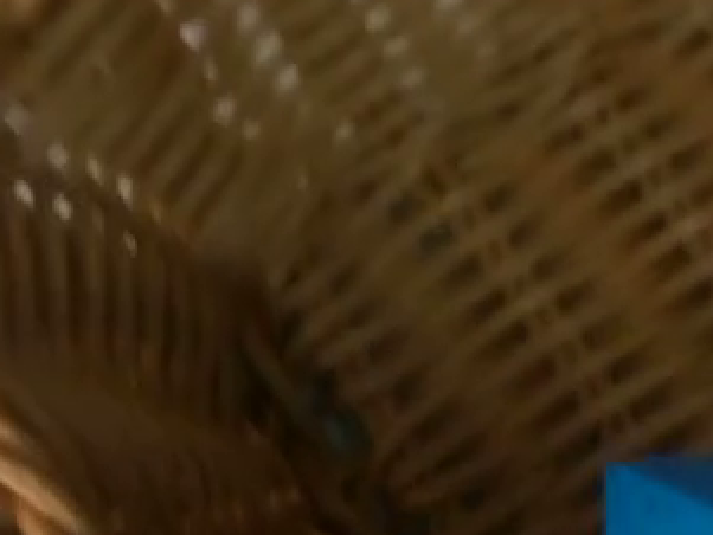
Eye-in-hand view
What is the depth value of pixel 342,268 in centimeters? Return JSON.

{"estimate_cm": 19.0}

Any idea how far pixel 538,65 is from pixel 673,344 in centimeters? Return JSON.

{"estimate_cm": 4.2}

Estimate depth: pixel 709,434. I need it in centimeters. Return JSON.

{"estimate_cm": 17.7}

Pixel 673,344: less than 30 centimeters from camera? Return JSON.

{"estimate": true}

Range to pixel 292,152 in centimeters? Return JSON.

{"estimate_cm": 18.6}

